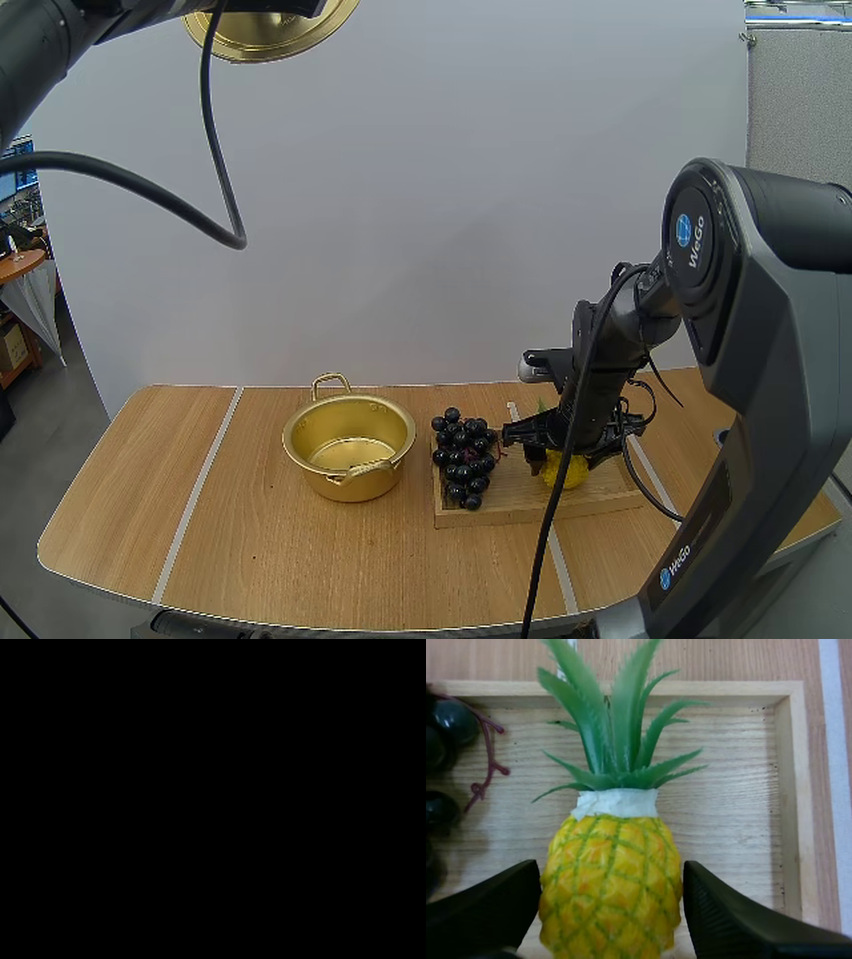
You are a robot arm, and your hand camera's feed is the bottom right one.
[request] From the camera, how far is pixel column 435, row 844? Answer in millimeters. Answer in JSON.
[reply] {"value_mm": 140}
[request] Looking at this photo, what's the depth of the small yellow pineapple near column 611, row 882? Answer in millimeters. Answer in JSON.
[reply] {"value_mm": 86}
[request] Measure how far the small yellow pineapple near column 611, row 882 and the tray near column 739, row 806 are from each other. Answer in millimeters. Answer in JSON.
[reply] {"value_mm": 91}
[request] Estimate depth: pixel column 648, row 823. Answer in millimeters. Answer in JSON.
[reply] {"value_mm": 96}
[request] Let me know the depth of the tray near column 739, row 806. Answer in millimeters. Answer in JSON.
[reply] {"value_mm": 145}
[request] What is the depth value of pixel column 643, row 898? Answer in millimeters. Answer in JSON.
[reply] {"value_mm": 88}
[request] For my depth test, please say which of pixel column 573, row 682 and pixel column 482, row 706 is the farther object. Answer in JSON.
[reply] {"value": "pixel column 482, row 706"}
